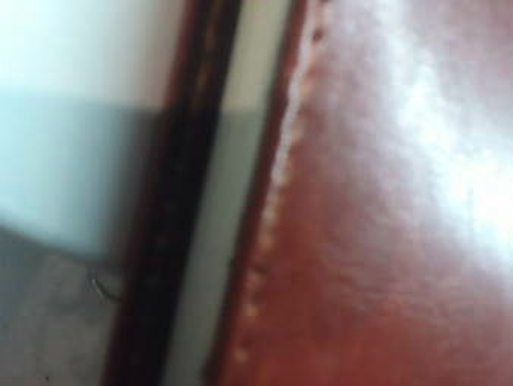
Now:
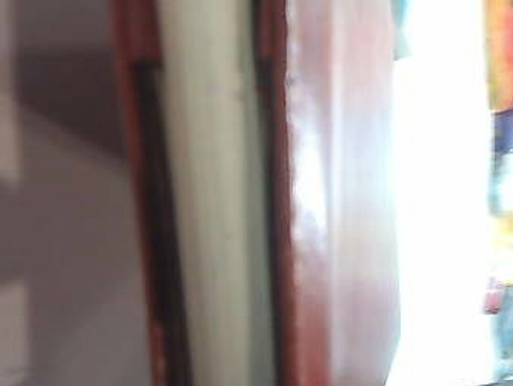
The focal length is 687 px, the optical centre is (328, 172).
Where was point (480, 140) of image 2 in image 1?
out of view
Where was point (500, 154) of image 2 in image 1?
out of view
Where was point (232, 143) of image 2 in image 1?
moved
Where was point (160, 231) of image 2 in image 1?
on the gripper
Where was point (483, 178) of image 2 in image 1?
out of view
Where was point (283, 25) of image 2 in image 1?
moved
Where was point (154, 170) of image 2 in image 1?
on the gripper
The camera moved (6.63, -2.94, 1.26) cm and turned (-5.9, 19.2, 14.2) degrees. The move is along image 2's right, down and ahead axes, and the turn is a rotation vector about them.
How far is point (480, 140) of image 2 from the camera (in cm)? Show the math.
Same point in image 1: out of view, so can't triangulate
Estimated depth ≈ 89.1 cm
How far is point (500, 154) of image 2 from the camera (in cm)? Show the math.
Same point in image 1: out of view, so can't triangulate
Estimated depth ≈ 105.9 cm
